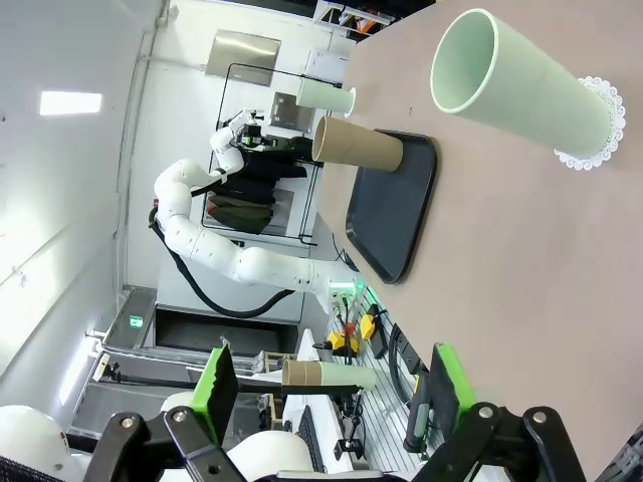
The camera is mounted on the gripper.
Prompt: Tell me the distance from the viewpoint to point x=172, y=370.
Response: 3.50 m

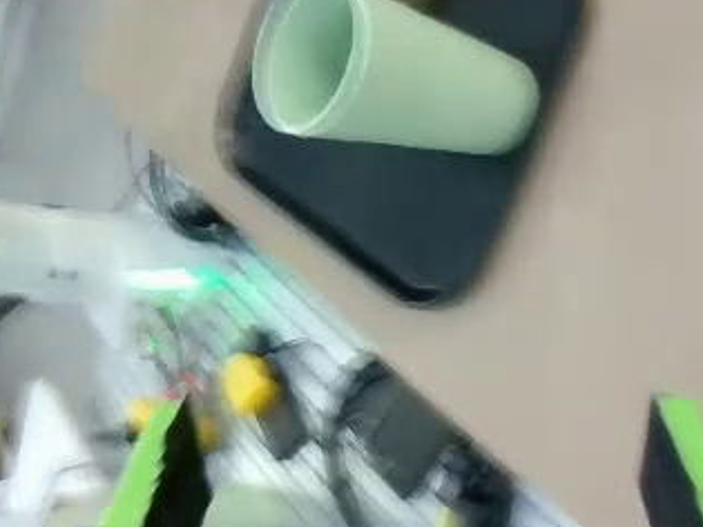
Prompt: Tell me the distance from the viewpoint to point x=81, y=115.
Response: 3.16 m

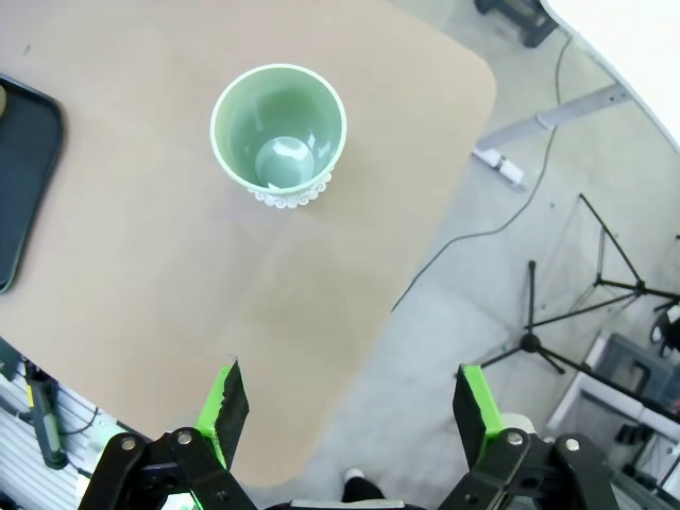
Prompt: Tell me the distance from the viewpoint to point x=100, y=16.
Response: 0.34 m

